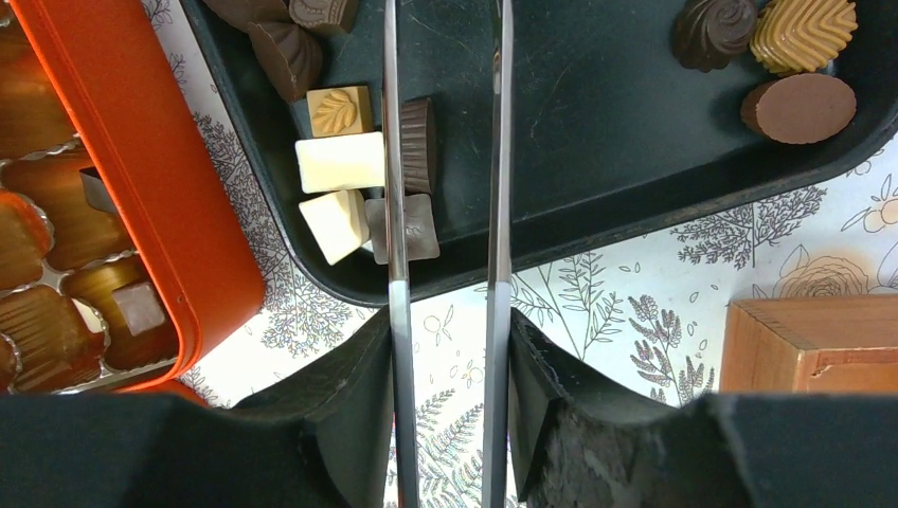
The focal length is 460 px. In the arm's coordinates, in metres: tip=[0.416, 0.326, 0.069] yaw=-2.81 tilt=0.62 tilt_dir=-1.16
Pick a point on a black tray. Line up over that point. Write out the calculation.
Black tray: at (641, 158)
Spot straight below the gripper: (456, 281)
Offset right in the picture ≈ 0.075 m
Offset up in the picture ≈ 0.047 m
Picture right, in the arm's axes = (cos(yaw), sin(yaw)) = (cos(-2.81), sin(-2.81)) = (-0.946, -0.326)
Picture up, in the arm's axes = (-sin(yaw), cos(yaw)) = (0.326, -0.946)
Move = offset right × picture right + offset up × picture up = 0.075 × (-0.946, -0.326) + 0.047 × (0.326, -0.946) = (-0.056, -0.069) m
Target = tip + move = (0.416, 0.326) + (-0.056, -0.069) = (0.360, 0.257) m
Distance to move = √((-0.056)² + (-0.069)²) = 0.089 m
Lined up before the move (within 0.02 m)? 0.089 ≥ 0.02, so no
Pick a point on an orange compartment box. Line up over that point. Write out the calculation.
Orange compartment box: at (91, 37)
Spot straight below the gripper: (456, 281)
Offset right in the picture ≈ -0.124 m
Offset up in the picture ≈ 0.090 m
Picture right, in the arm's axes = (cos(yaw), sin(yaw)) = (cos(-2.81), sin(-2.81)) = (-0.946, -0.326)
Picture up, in the arm's axes = (-sin(yaw), cos(yaw)) = (0.326, -0.946)
Move = offset right × picture right + offset up × picture up = -0.124 × (-0.946, -0.326) + 0.090 × (0.326, -0.946) = (0.147, -0.045) m
Target = tip + move = (0.416, 0.326) + (0.147, -0.045) = (0.563, 0.281) m
Distance to move = √(0.147² + (-0.045)²) = 0.154 m
Lined up before the move (within 0.02 m)? 0.154 ≥ 0.02, so no
